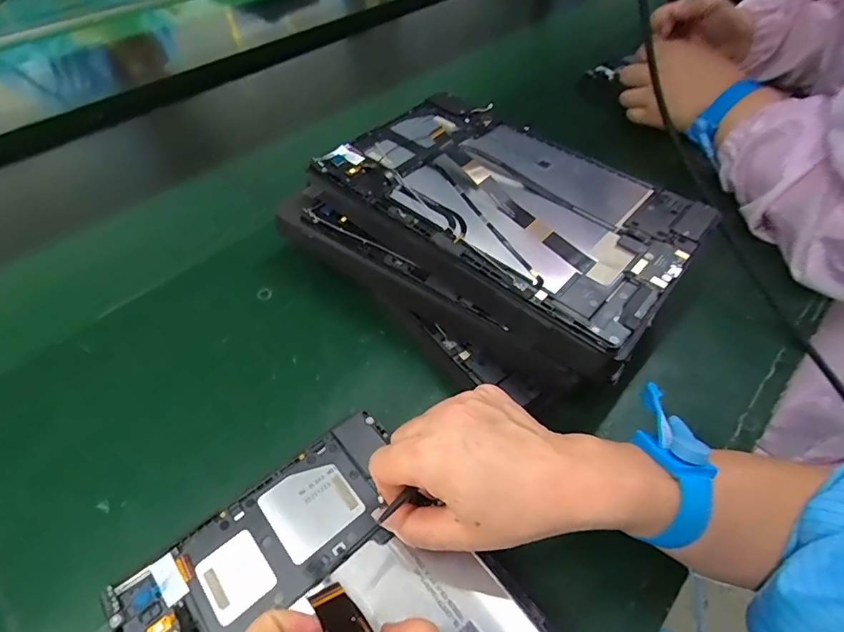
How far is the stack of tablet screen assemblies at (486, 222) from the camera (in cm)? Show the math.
Edge pixels: (311, 163), (653, 320)
Real size ≈ 26.1 cm
Apparent size = √((653 − 311)² + (320 − 163)²) = 376 px
Focal length ≈ 470 px
Depth = focal length × real size / apparent size = 470 × 26.1 / 376 = 32.6 cm
